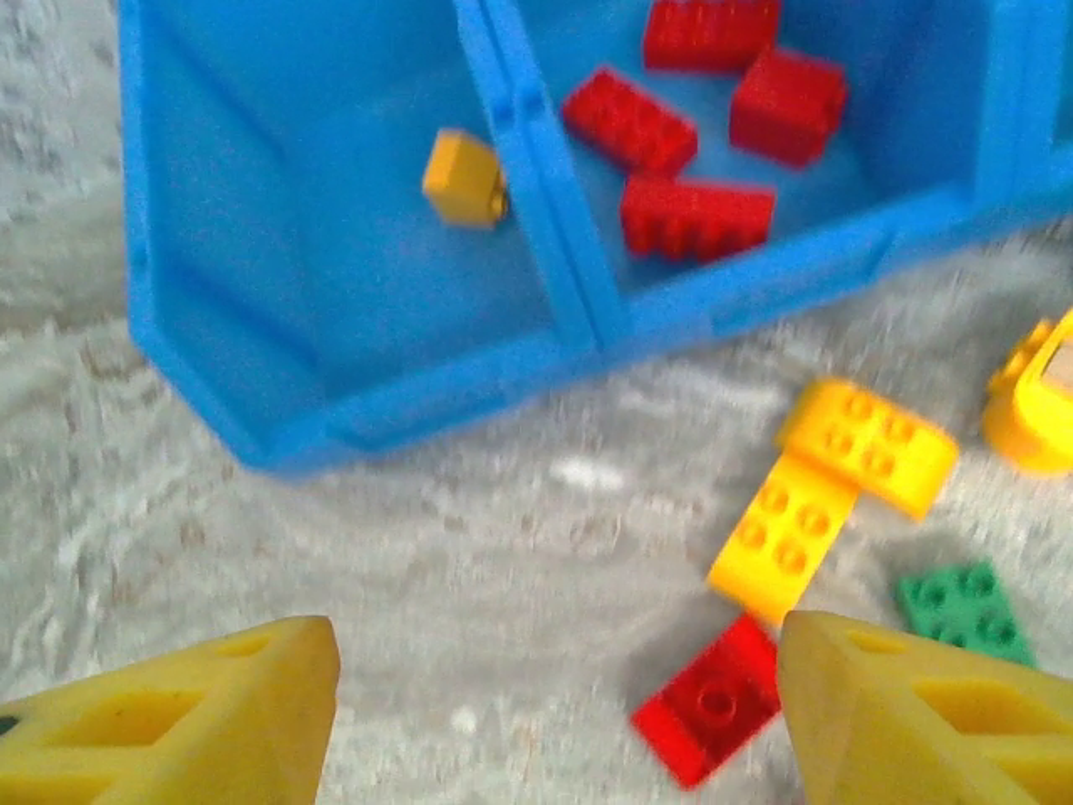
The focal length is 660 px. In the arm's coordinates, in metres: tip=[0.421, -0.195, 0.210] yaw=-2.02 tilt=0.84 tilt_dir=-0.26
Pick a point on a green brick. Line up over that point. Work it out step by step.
Green brick: at (951, 604)
Where the gripper would land: (649, 659)
Offset right in the picture ≈ 0.107 m
Offset up in the picture ≈ 0.017 m
Picture right, in the arm's axes = (cos(yaw), sin(yaw)) = (cos(-2.02), sin(-2.02)) = (-0.434, -0.901)
Picture up, in the arm's axes = (-sin(yaw), cos(yaw)) = (0.901, -0.434)
Move = offset right × picture right + offset up × picture up = 0.107 × (-0.434, -0.901) + 0.017 × (0.901, -0.434) = (-0.031, -0.104) m
Goal = tip + move = (0.421, -0.195) + (-0.031, -0.104) = (0.390, -0.299) m
Distance to move = √((-0.031)² + (-0.104)²) = 0.109 m
Lined up before moving (within 0.02 m)? 0.109 ≥ 0.02, so no
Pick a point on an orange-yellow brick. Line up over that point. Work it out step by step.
Orange-yellow brick: at (765, 566)
Where the gripper would land: (649, 659)
Offset right in the picture ≈ 0.047 m
Offset up in the picture ≈ 0.032 m
Picture right, in the arm's axes = (cos(yaw), sin(yaw)) = (cos(-2.02), sin(-2.02)) = (-0.434, -0.901)
Picture up, in the arm's axes = (-sin(yaw), cos(yaw)) = (0.901, -0.434)
Move = offset right × picture right + offset up × picture up = 0.047 × (-0.434, -0.901) + 0.032 × (0.901, -0.434) = (0.008, -0.056) m
Goal = tip + move = (0.421, -0.195) + (0.008, -0.056) = (0.429, -0.251) m
Distance to move = √(0.008² + (-0.056)²) = 0.057 m
Lined up before moving (within 0.02 m)? 0.057 ≥ 0.02, so no
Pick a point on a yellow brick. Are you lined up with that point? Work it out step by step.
Yellow brick: at (865, 440)
Where the gripper would land: (649, 659)
Offset right in the picture ≈ 0.089 m
Offset up in the picture ≈ 0.078 m
Picture right, in the arm's axes = (cos(yaw), sin(yaw)) = (cos(-2.02), sin(-2.02)) = (-0.434, -0.901)
Picture up, in the arm's axes = (-sin(yaw), cos(yaw)) = (0.901, -0.434)
Move = offset right × picture right + offset up × picture up = 0.089 × (-0.434, -0.901) + 0.078 × (0.901, -0.434) = (0.032, -0.114) m
Goal = tip + move = (0.421, -0.195) + (0.032, -0.114) = (0.453, -0.309) m
Distance to move = √(0.032² + (-0.114)²) = 0.118 m
Lined up (within 0.02 m)? 0.118 ≥ 0.02, so no
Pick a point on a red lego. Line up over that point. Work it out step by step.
Red lego: at (609, 113)
Where the gripper would land: (649, 659)
Offset right in the picture ≈ -0.002 m
Offset up in the picture ≈ 0.248 m
Picture right, in the arm's axes = (cos(yaw), sin(yaw)) = (cos(-2.02), sin(-2.02)) = (-0.434, -0.901)
Picture up, in the arm's axes = (-sin(yaw), cos(yaw)) = (0.901, -0.434)
Move = offset right × picture right + offset up × picture up = -0.002 × (-0.434, -0.901) + 0.248 × (0.901, -0.434) = (0.224, -0.106) m
Goal = tip + move = (0.421, -0.195) + (0.224, -0.106) = (0.645, -0.301) m
Distance to move = √(0.224² + (-0.106)²) = 0.248 m
Lined up before moving (within 0.02 m)? 0.248 ≥ 0.02, so no
